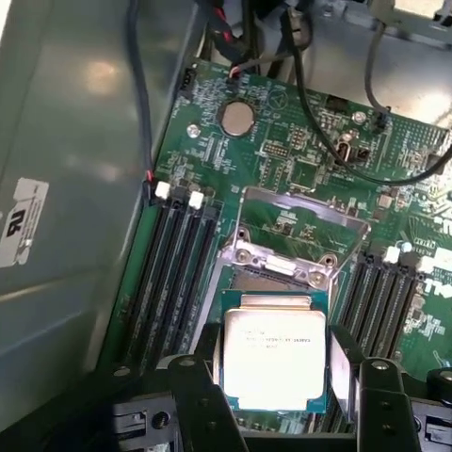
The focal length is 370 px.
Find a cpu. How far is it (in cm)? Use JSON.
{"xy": [273, 357], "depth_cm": 13.9}
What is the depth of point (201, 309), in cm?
23.2
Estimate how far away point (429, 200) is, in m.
0.22
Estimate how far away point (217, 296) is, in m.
0.23
